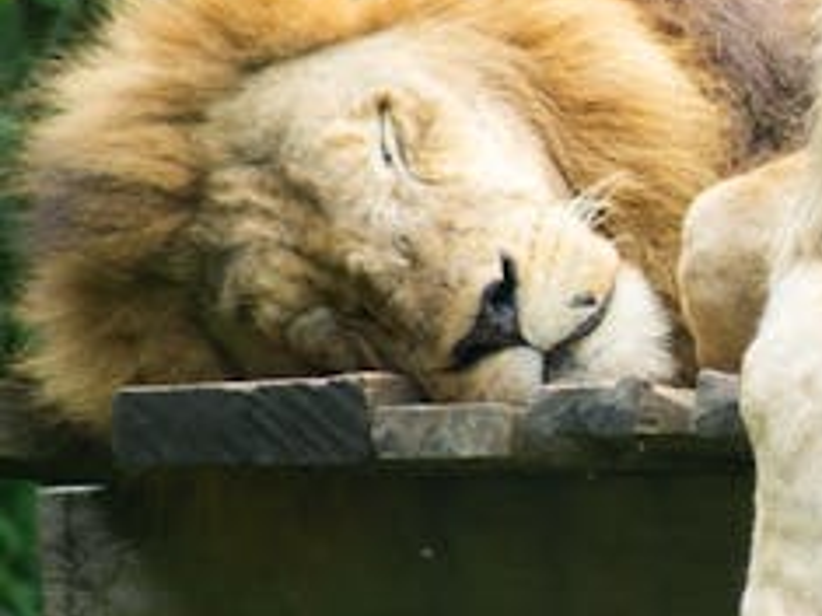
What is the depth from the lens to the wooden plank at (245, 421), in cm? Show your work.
Edges: (113, 406), (417, 400)
Physical size parallel to the image plane ≈ 32.5 cm
Size in pixels = √((417 - 113)² + (406 - 400)²) = 304 px
Focal length ≈ 7180 px
Depth = focal length · physical size / size in pixels = 7180 · 32.5 / 304 = 767.6 cm
